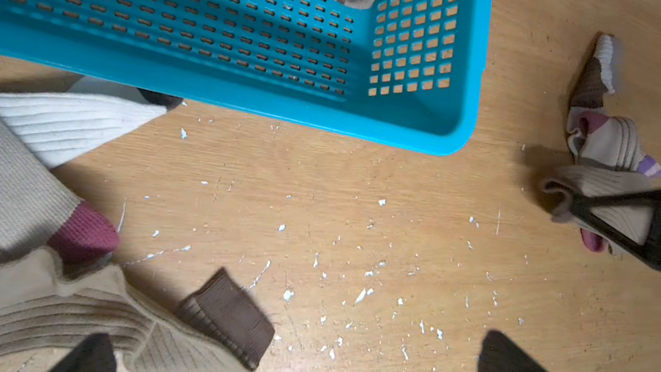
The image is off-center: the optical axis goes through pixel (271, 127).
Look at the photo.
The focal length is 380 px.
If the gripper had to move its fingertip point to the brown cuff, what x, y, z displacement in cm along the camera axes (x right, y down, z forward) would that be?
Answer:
(-3.9, 8.7, 20.1)
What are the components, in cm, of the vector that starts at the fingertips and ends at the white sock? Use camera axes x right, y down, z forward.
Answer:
(-14.3, -5.8, 14.8)
